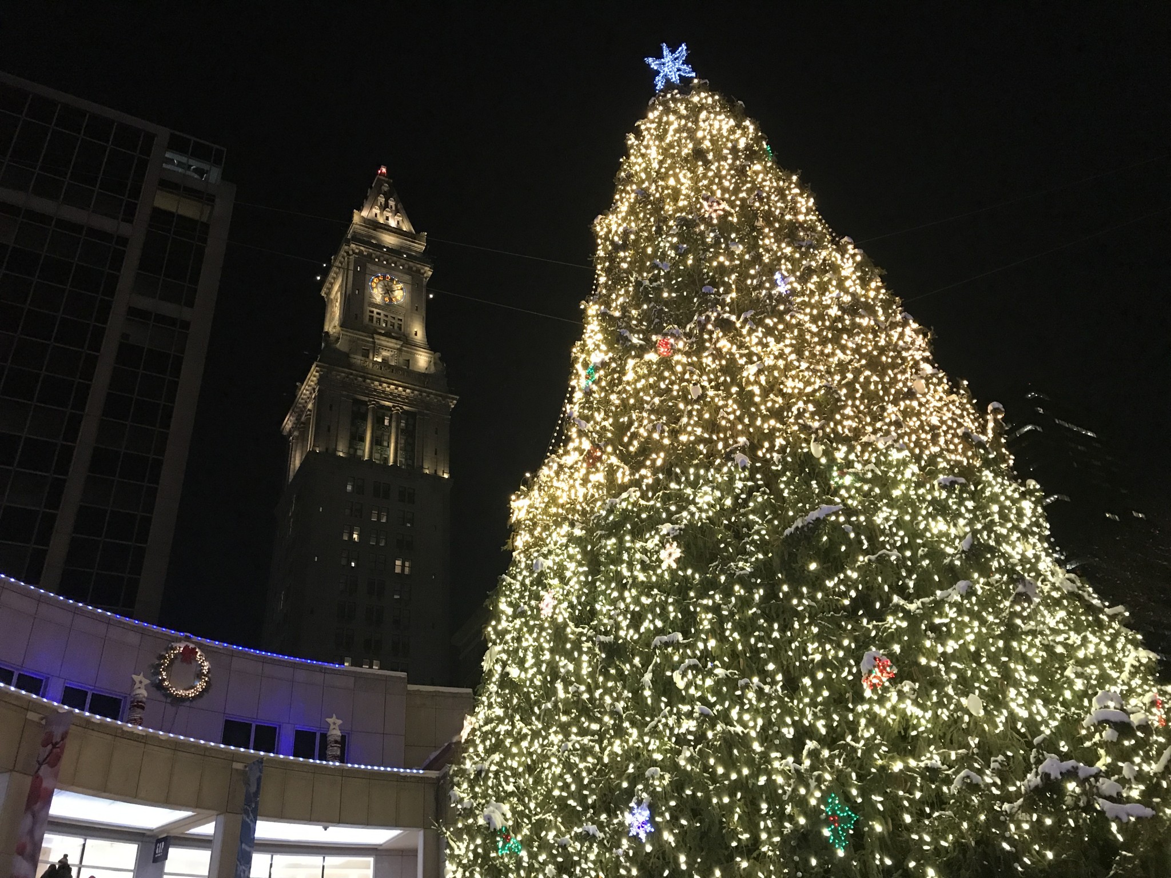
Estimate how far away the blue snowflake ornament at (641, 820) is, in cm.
786.7
